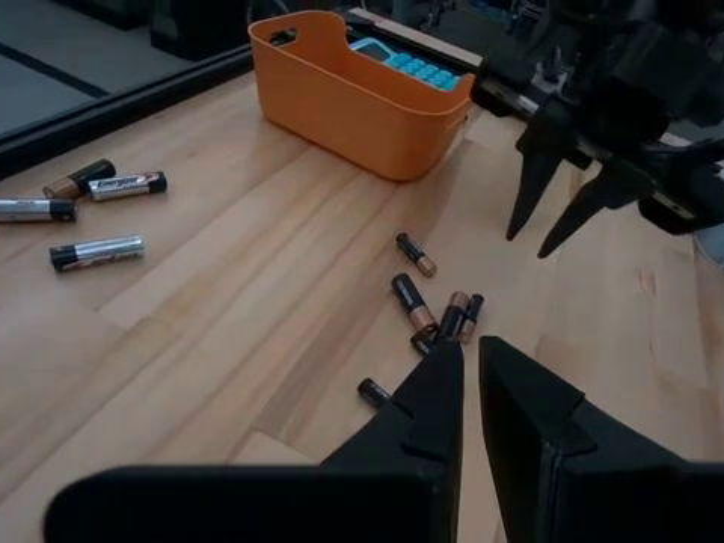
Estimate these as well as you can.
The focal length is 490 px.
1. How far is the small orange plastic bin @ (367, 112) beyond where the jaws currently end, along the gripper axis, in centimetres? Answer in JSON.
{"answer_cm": 34.4}
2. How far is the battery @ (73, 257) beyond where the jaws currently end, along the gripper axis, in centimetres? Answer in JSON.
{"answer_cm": 18.1}
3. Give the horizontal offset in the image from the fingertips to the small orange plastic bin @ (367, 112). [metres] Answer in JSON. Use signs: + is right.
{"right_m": -0.056}
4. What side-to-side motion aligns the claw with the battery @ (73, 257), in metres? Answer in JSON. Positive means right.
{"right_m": -0.220}
